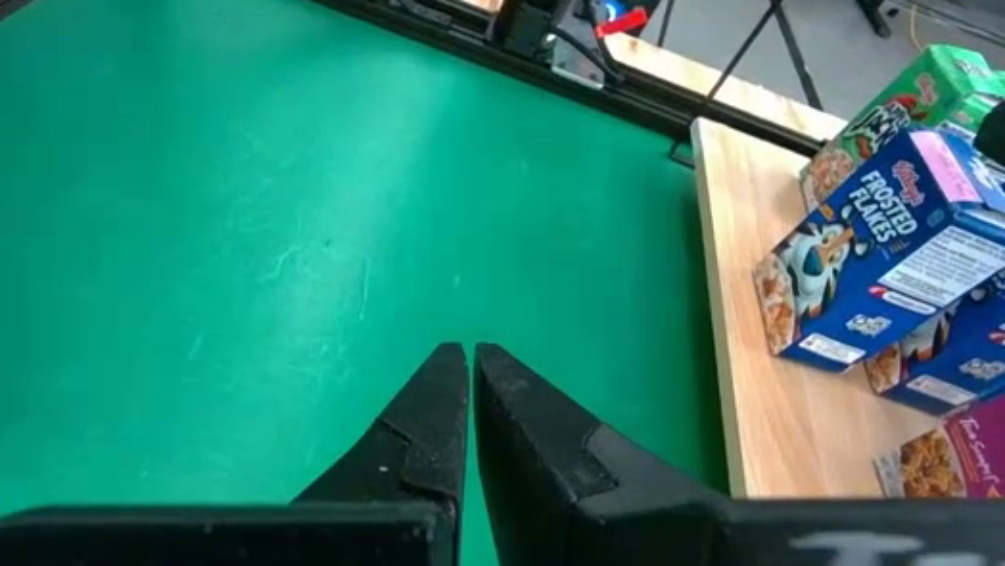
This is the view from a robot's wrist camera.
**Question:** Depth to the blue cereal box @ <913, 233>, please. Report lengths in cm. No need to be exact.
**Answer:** The depth is 29 cm.

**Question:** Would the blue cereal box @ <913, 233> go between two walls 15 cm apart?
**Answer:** Yes

